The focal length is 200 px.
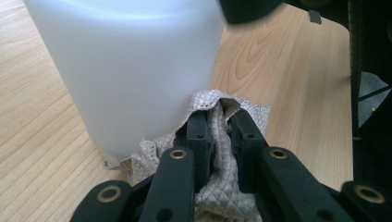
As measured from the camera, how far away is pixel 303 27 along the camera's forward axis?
345 mm

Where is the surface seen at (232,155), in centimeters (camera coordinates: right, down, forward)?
(1.6, 1.9, 8.6)

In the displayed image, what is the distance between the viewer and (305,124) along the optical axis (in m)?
0.211

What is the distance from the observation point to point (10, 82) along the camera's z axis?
0.181 meters

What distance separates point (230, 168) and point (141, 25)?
2.46 inches

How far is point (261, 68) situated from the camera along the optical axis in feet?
0.836

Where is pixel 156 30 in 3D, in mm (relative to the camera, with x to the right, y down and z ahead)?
(-13, -27, 65)

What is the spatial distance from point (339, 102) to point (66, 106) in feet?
0.970

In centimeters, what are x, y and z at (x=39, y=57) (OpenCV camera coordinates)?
(-16.1, -5.5, 20.4)

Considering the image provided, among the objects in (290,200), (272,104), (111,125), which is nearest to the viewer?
(290,200)

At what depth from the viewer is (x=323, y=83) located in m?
0.258

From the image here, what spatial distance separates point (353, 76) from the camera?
0.262m

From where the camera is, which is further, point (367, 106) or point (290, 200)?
point (367, 106)

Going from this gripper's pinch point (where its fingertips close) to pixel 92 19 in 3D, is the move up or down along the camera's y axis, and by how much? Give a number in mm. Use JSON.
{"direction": "up", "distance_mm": 35}

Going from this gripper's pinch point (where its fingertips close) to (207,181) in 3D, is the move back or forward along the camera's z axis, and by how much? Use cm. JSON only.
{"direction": "back", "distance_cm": 3.3}

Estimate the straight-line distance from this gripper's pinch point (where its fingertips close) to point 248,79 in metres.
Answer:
0.142

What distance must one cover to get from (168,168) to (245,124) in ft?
0.131

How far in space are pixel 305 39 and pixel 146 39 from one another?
0.331m

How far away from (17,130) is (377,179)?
38.1 cm

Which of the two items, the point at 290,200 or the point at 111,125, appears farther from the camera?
the point at 111,125

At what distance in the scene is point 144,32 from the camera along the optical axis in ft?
0.212

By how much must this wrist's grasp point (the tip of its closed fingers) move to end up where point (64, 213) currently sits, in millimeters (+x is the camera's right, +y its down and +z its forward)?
(-95, 59, 16)

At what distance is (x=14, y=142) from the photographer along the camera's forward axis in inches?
5.92

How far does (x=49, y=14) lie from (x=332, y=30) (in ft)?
1.418

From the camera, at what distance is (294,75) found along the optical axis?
259mm

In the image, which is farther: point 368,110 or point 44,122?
point 368,110

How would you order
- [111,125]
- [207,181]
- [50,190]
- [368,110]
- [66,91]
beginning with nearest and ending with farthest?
[207,181], [111,125], [50,190], [66,91], [368,110]
